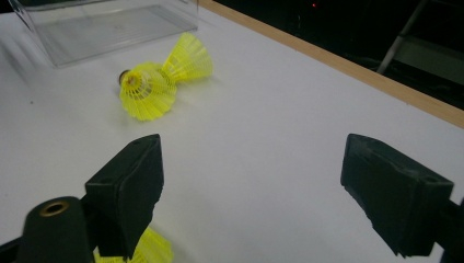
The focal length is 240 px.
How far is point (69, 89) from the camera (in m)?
0.295
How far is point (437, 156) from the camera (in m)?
0.275
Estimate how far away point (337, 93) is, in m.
0.346
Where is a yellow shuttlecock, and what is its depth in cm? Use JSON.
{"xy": [147, 82], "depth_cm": 27.0}
